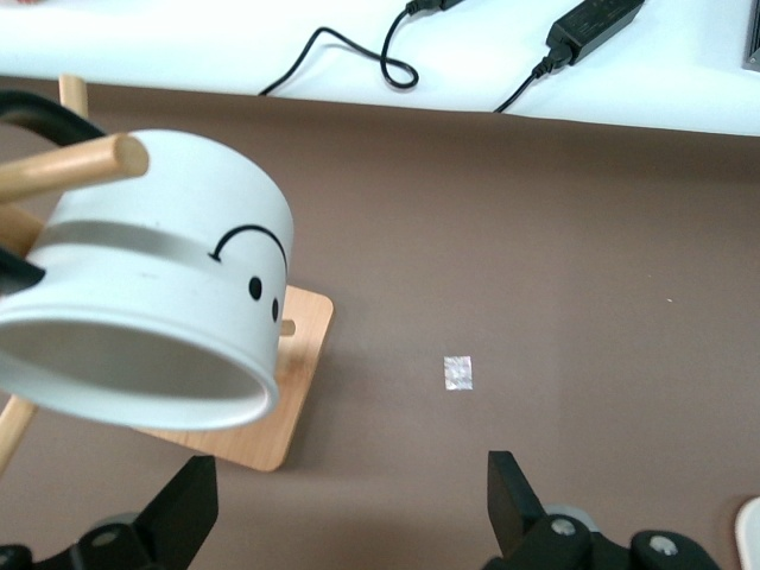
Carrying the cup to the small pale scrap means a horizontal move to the right in the frame.
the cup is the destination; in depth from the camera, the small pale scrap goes closer
